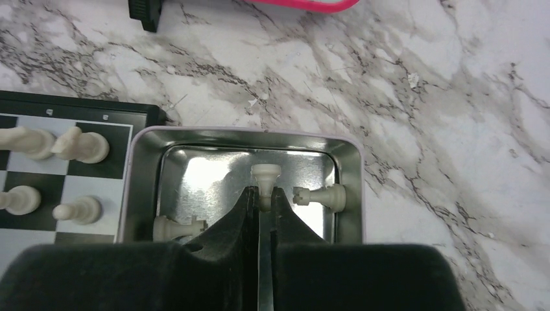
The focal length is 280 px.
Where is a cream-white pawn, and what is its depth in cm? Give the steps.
Position in the image: (79, 146)
Edges: (57, 138), (106, 155)
Size in pixels = √((106 - 57)² + (155 - 138)²) = 52 px
Real size ≈ 2.8 cm
Distance = focal length × real size / size in pixels = 280 × 2.8 / 52 = 15.1 cm
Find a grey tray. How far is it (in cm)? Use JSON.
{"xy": [191, 162], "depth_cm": 18.1}
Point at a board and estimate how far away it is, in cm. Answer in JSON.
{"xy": [65, 179], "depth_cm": 15.9}
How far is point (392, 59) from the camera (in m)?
0.21
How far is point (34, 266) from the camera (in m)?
0.03
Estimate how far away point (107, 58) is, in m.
0.19
